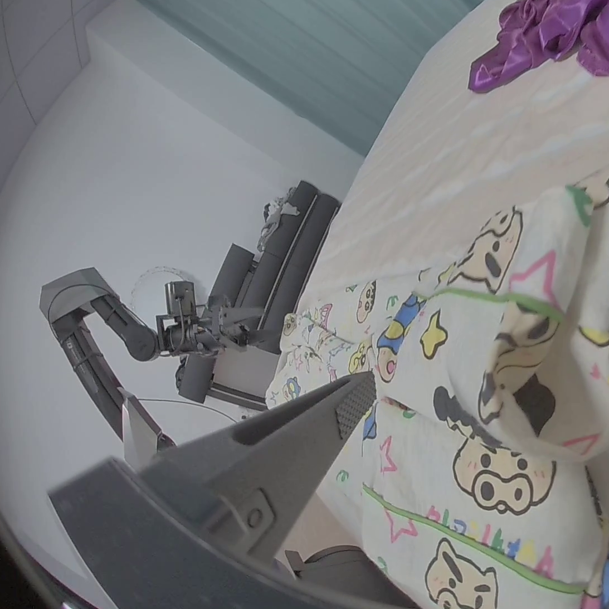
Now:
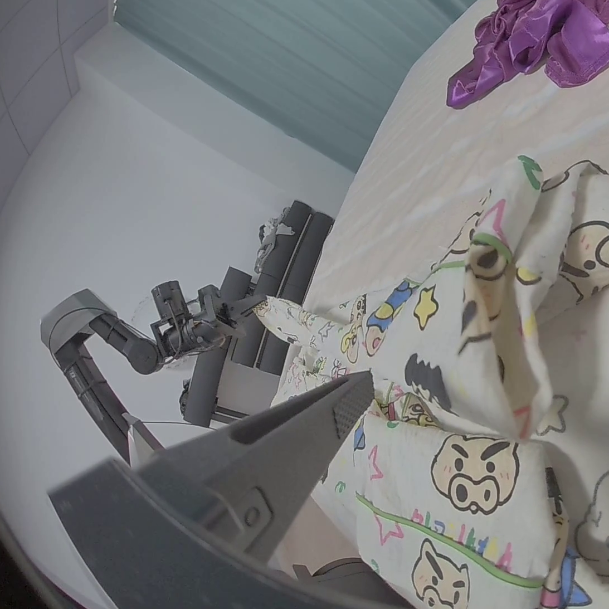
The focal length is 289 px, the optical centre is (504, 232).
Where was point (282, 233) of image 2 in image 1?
[287, 213]
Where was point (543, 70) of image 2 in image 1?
[575, 58]
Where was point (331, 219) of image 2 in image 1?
[337, 201]
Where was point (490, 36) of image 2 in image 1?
[517, 22]
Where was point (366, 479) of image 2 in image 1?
[376, 471]
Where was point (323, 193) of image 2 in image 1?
[330, 175]
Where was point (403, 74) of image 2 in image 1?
[417, 60]
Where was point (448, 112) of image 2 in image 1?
[470, 96]
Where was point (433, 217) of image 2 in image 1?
[453, 201]
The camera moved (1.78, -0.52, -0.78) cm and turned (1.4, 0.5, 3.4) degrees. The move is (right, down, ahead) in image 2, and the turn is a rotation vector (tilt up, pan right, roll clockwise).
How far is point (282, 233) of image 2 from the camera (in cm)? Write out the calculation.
Same point in image 1: (287, 213)
Lens distortion: too large to triangulate
Depth by eye ≈ 172.1 cm
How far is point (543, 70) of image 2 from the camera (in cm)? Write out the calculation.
Same point in image 1: (575, 58)
Lens distortion: too large to triangulate
Depth by eye ≈ 26.8 cm
